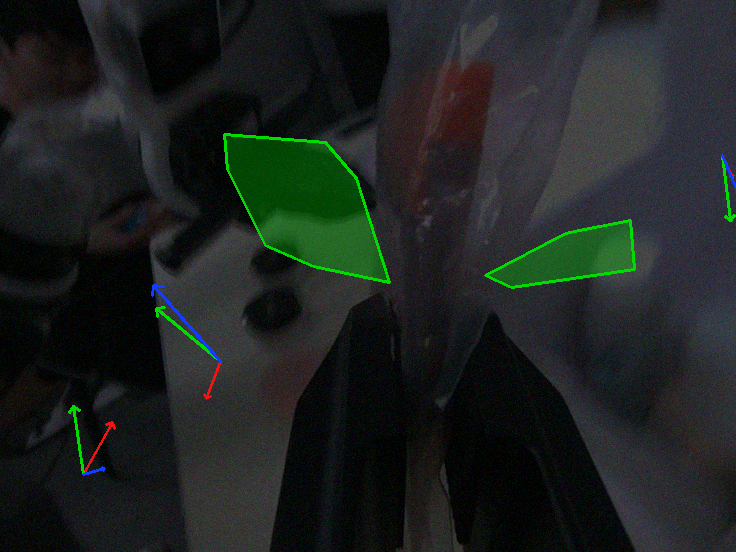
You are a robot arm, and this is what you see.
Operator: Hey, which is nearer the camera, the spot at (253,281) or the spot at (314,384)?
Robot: The spot at (314,384)
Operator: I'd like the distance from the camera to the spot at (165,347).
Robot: 44.5 centimeters
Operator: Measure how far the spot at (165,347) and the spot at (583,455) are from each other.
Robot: 45.2 centimeters
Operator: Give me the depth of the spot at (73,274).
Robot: 29.1 centimeters
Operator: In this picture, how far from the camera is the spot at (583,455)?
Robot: 5.9 centimeters
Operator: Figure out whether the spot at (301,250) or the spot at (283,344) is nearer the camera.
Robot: The spot at (283,344)
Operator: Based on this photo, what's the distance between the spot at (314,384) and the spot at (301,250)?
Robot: 46.1 centimeters
